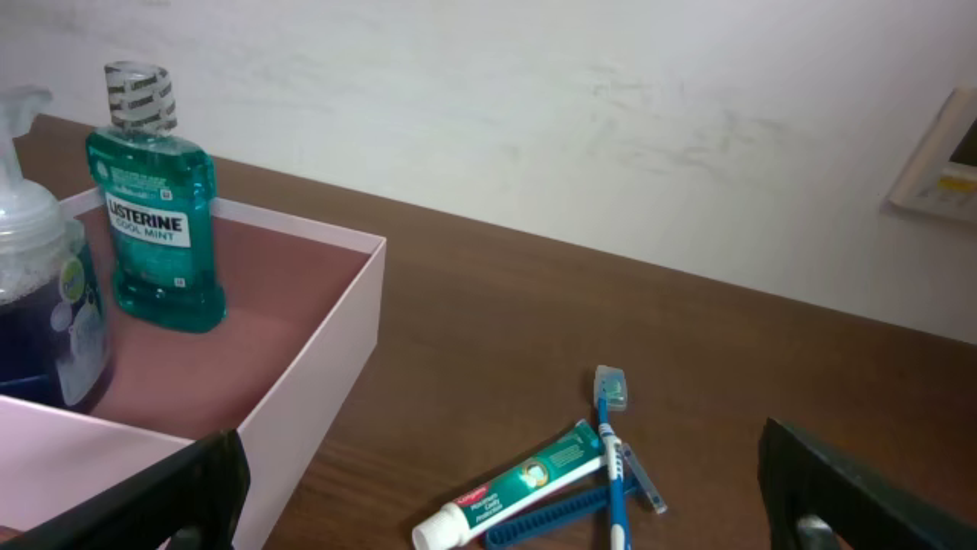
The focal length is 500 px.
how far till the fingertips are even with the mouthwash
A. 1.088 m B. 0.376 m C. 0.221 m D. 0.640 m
C.
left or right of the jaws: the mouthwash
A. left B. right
A.
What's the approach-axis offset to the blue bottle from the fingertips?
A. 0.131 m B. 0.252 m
A.
